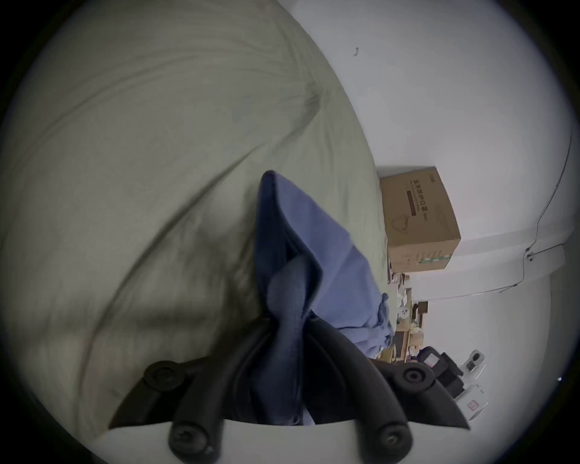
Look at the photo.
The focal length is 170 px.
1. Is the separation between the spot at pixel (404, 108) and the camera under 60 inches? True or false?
true
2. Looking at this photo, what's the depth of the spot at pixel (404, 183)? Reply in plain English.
It's roughly 41.1 inches from the lens.
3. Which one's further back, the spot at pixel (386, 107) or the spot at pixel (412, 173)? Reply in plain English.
The spot at pixel (412, 173) is the farther one.
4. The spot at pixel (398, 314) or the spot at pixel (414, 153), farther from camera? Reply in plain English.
The spot at pixel (414, 153), by depth.
